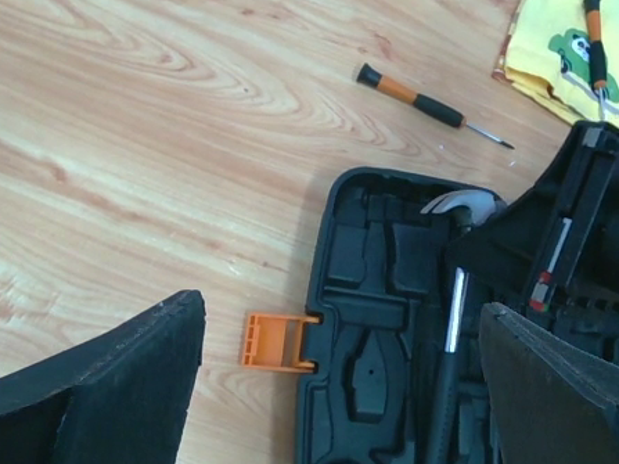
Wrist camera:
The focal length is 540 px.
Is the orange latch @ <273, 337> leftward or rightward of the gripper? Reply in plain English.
Relative to my fingers, the orange latch @ <273, 337> is on my left.

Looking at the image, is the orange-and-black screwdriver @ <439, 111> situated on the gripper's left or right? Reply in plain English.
The side of the gripper that the orange-and-black screwdriver @ <439, 111> is on is the right.

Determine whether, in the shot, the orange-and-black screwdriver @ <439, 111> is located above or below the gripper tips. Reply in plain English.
In the shot, the orange-and-black screwdriver @ <439, 111> is above the gripper tips.

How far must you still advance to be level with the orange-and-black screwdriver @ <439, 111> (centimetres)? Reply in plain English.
In the pointing direction, the distance still to close between the jaws and the orange-and-black screwdriver @ <439, 111> is 28 cm.

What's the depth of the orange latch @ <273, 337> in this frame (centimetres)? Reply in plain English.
The distance from the camera to the orange latch @ <273, 337> comes out to 36 cm.

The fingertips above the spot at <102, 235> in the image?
No.

